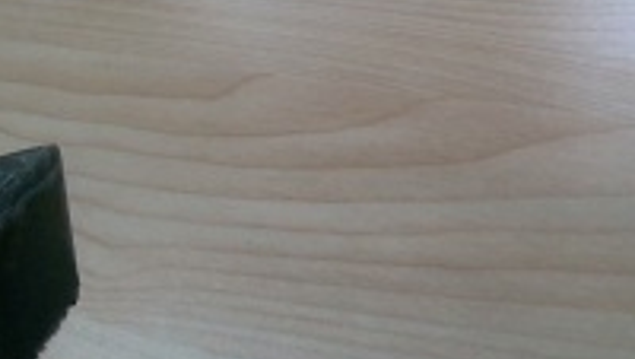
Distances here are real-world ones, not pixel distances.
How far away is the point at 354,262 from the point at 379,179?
2.5 centimetres

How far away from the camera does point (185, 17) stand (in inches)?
9.23

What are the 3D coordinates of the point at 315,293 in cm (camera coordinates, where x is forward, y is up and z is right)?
(15.6, -2.5, 0.0)

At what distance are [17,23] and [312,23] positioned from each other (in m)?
0.111

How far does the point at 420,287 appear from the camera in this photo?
0.151 metres

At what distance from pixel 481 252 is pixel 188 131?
0.293 feet

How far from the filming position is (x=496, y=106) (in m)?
0.182

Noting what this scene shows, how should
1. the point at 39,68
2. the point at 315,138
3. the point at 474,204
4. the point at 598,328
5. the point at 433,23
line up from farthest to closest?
the point at 39,68, the point at 433,23, the point at 315,138, the point at 474,204, the point at 598,328

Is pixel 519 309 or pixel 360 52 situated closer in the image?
pixel 519 309

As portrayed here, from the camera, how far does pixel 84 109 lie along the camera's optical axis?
21.2 cm

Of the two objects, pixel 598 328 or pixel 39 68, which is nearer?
pixel 598 328

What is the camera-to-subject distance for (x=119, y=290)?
16.6cm

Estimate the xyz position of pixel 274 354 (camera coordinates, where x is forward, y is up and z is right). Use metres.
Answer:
(0.148, -0.036, -0.009)

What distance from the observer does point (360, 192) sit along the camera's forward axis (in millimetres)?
172

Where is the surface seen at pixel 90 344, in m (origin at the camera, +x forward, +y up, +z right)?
(0.158, -0.036, -0.050)

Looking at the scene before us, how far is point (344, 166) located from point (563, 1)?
89mm

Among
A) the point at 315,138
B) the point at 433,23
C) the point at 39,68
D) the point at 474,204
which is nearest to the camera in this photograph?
the point at 474,204

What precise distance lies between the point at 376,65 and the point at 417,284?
75 millimetres

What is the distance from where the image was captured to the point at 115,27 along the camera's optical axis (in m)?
0.238

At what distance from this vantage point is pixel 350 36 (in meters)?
0.212

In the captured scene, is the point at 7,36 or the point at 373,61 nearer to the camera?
the point at 373,61

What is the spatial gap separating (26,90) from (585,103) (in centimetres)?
17.0

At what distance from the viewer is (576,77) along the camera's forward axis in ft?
0.602
